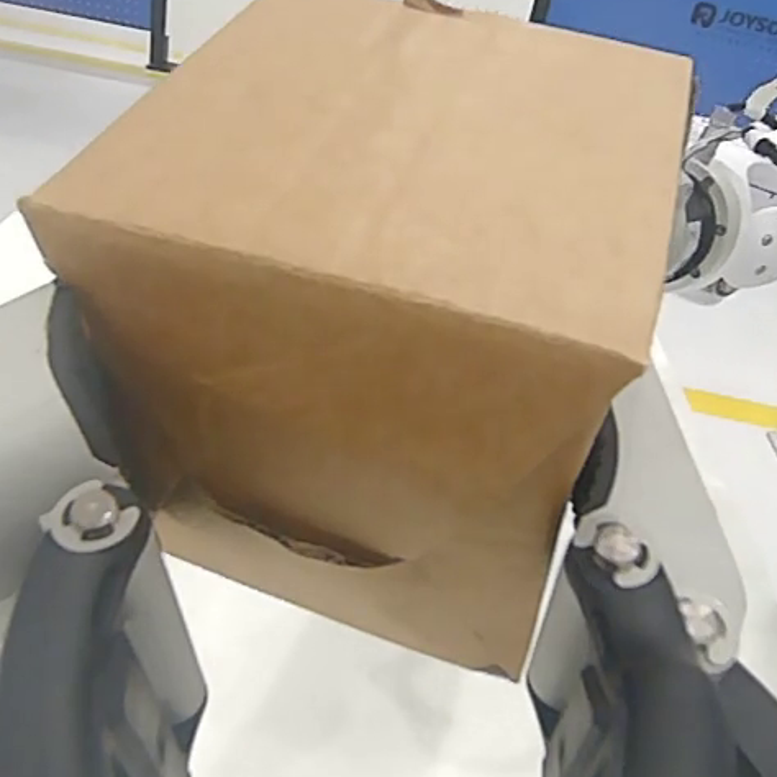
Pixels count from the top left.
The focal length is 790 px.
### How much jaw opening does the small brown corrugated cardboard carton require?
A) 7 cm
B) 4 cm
A

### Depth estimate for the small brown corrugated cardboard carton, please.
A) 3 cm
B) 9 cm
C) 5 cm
B

